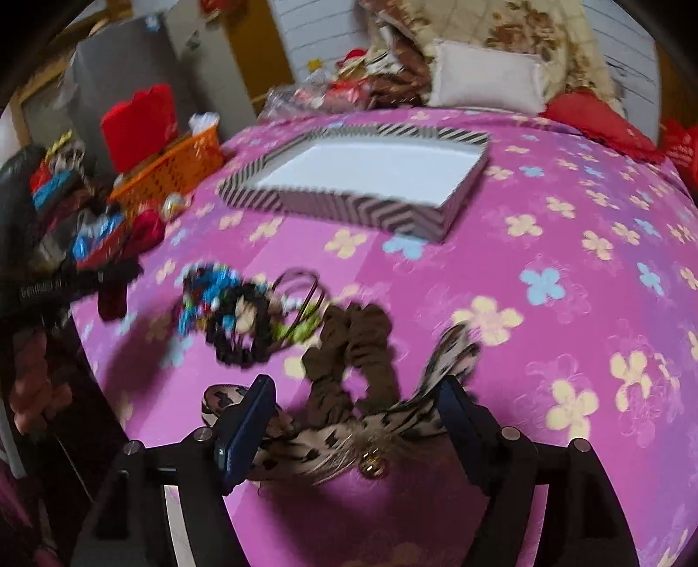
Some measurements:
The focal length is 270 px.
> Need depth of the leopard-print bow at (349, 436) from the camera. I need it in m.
about 0.115m
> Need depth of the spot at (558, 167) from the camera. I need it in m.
about 0.268m
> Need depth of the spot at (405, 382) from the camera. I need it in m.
about 0.144m
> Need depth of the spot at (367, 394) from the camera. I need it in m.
about 0.139m
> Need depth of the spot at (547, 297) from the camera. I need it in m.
about 0.153m
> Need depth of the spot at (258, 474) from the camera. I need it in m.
about 0.108m
